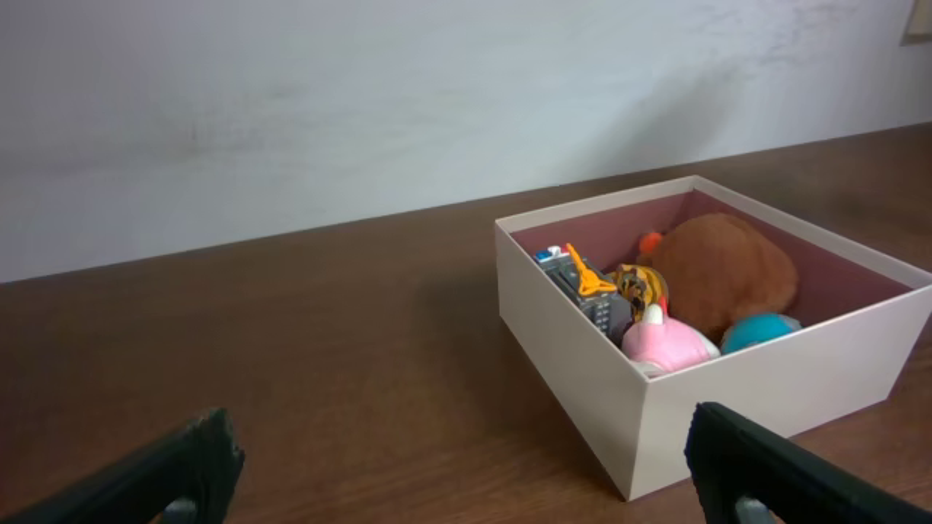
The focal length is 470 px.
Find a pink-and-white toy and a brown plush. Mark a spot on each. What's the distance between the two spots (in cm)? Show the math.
Pink-and-white toy: pixel (664, 347), depth ≈ 29.3 cm
Brown plush: pixel (723, 267), depth ≈ 32.1 cm
Difference across the image ≈ 7.2 cm
Depth difference = 32.1 − 29.3 = 2.8 cm
Total distance = √(difference across the image² + depth difference²) = √(7.2² + 2.8²) = 7.7 cm
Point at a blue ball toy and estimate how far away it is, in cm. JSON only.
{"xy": [762, 328], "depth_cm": 28.9}
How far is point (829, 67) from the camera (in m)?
0.69
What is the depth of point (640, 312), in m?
0.35
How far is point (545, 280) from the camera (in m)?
0.30
